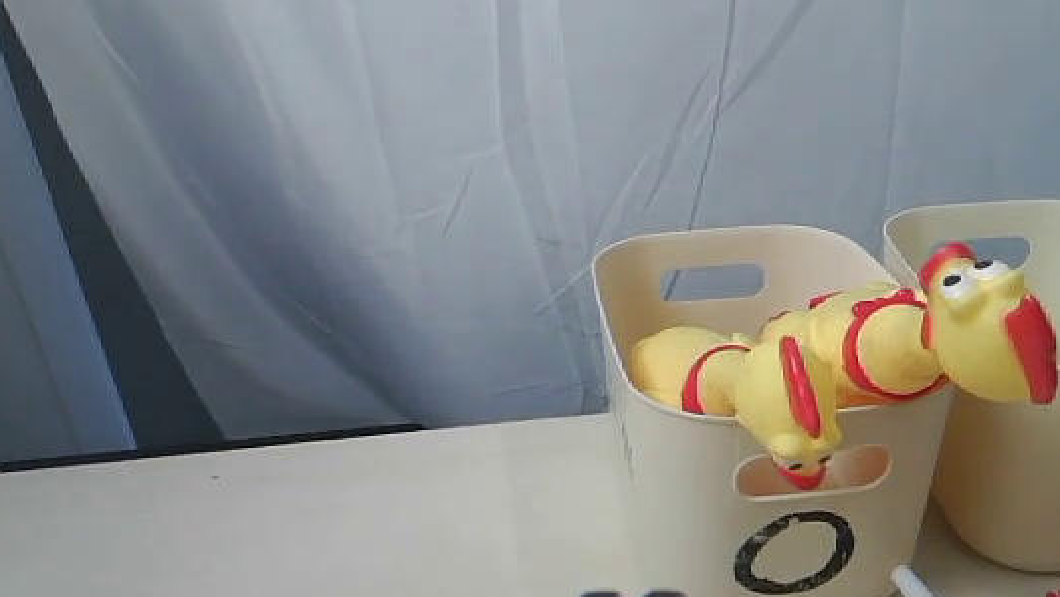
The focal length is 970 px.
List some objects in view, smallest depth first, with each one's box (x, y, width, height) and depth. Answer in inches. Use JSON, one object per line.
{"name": "yellow rubber chicken", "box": [761, 242, 297, 165], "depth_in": 12.2}
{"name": "yellow rubber chicken", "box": [630, 327, 212, 163], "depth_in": 14.0}

